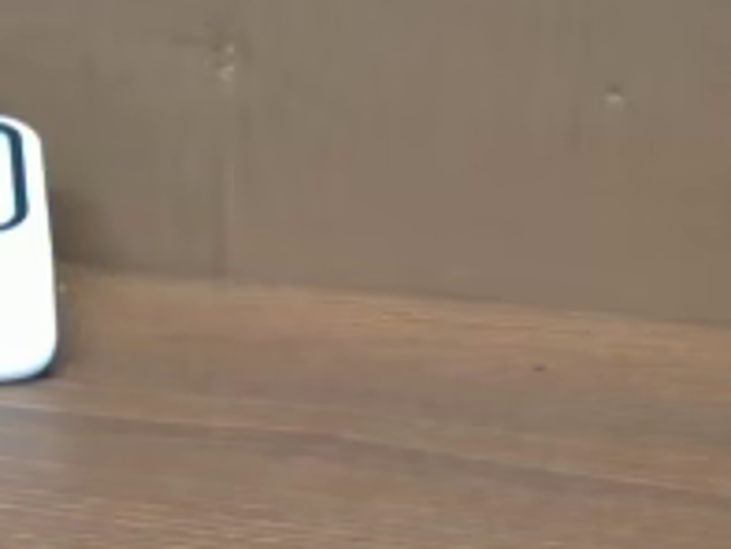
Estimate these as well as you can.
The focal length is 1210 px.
How far back from the lens is the point at (424, 324)? Use a full sentence.
In this image, the depth of the point at (424, 324) is roughly 610 mm.
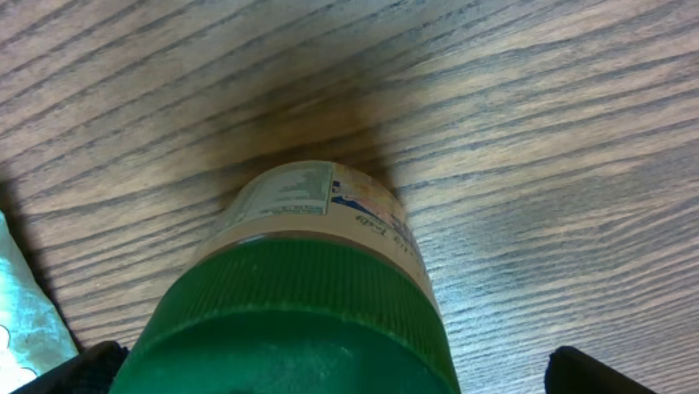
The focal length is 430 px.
How far back from the lens is the point at (177, 210)? Use a full sentence.
In this image, the depth of the point at (177, 210) is roughly 149 mm.
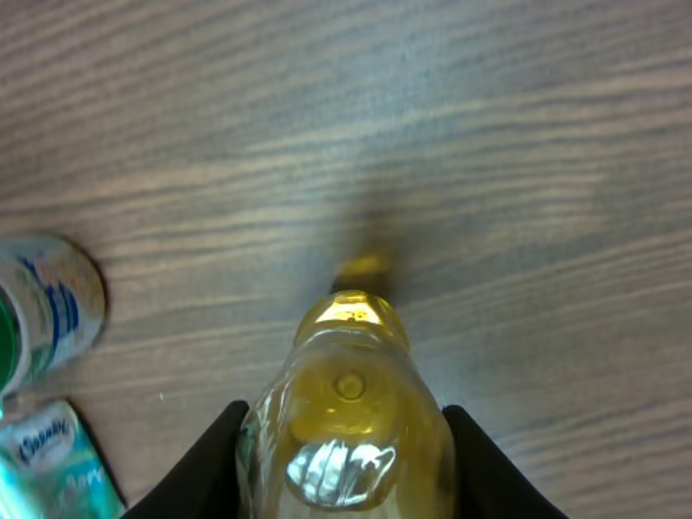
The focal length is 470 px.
How far back from the lens is the point at (211, 335)? Use a full sentence.
In this image, the depth of the point at (211, 335) is roughly 243 mm.
